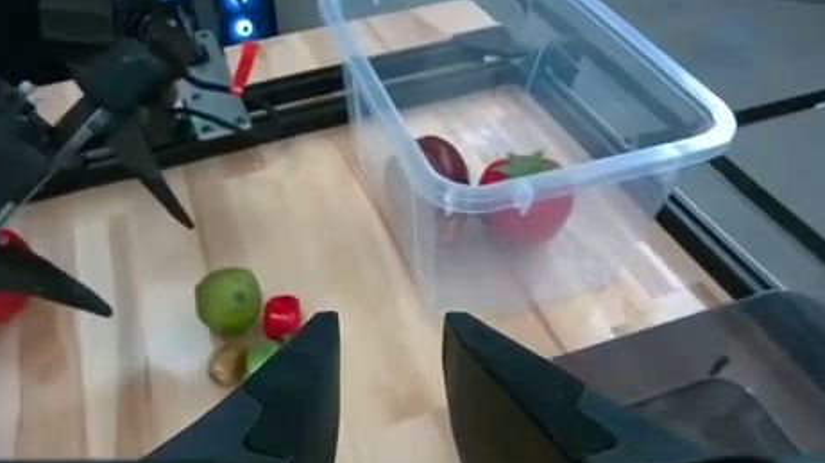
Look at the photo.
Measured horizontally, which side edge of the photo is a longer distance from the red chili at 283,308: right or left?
Right.
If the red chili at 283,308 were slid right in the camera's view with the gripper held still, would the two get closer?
Yes.
